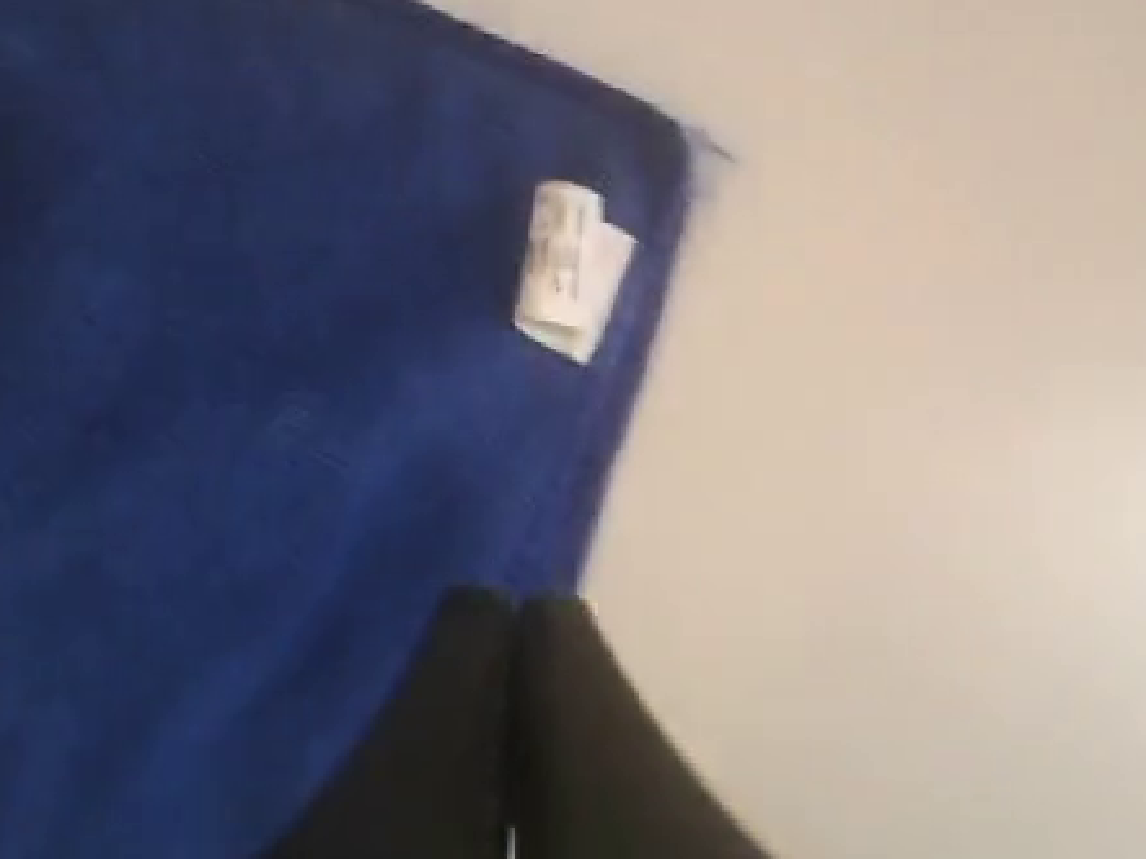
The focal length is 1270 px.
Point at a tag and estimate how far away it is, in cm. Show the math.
Position in the image: (570, 270)
Opposite edges: (547, 345), (593, 191)
Size in pixels = sqrt((593 - 547)^2 + (345 - 191)^2) = 161 px
Real size: about 3.0 cm
Distance from the camera = focal length * real size / size in pixels = 1270 * 3.0 / 161 = 23.7 cm
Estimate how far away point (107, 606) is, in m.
0.201
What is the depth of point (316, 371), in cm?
21.6
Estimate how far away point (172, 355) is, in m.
0.213
